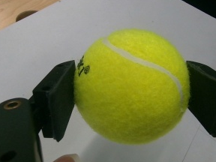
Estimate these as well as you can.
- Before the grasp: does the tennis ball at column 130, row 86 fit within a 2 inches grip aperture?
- No
